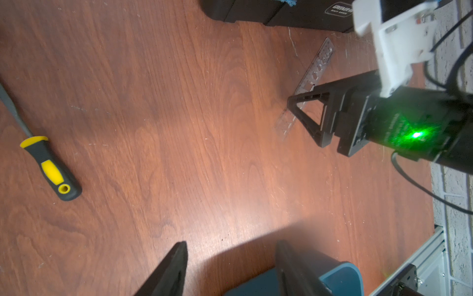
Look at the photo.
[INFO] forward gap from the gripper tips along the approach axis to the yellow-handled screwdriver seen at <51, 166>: 68 mm
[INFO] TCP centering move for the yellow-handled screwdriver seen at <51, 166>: left 169 mm / up 6 mm
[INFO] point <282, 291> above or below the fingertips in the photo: below
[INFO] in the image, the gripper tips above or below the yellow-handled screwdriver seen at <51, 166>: below
